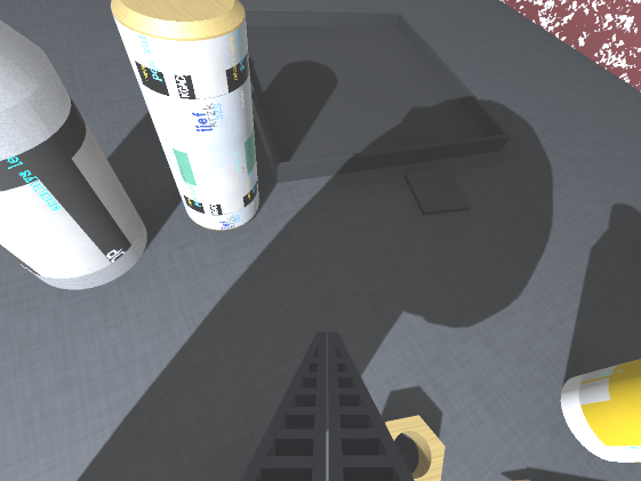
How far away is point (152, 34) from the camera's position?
12.9 cm

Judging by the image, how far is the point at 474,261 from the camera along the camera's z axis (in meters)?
0.247

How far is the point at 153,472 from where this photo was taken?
0.154 m

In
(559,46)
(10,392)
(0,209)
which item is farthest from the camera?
(559,46)

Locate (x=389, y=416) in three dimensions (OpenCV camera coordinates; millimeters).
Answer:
(40, 101, 178)

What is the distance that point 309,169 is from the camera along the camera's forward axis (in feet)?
0.879

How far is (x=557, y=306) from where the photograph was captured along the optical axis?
9.10 inches

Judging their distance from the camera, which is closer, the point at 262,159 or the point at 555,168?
the point at 262,159

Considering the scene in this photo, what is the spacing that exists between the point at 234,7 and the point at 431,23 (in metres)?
0.460

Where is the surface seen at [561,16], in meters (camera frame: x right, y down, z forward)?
(0.384, -0.354, 0.507)

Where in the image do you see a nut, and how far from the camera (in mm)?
[425, 450], 161 mm

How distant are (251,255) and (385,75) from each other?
28.3 cm

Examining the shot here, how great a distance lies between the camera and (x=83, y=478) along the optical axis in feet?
0.495

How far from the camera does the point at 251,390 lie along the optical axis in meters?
0.179

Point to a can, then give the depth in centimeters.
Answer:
[195, 90], 14.7 centimeters

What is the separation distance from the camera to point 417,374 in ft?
0.633

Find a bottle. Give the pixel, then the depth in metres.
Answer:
(40, 167), 0.138 metres

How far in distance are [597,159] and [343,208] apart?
0.303 metres

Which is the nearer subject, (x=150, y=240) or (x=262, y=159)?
(x=150, y=240)

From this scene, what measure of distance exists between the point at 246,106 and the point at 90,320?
0.499ft
